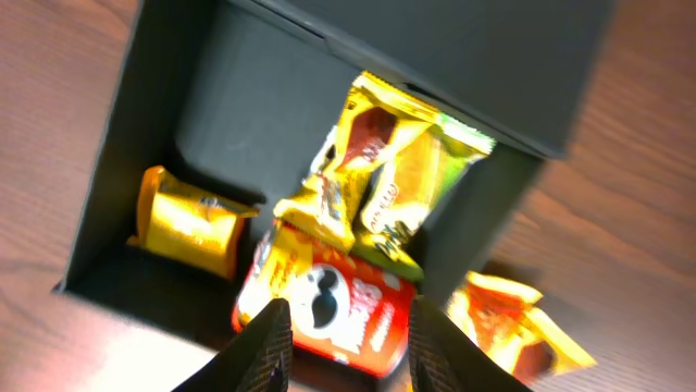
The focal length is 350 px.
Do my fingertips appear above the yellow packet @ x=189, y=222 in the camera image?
No.
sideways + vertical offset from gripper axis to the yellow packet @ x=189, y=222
Go 10.2 centimetres to the left and 4.1 centimetres down.
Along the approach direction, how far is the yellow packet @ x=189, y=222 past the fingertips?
Looks like 12.9 centimetres.
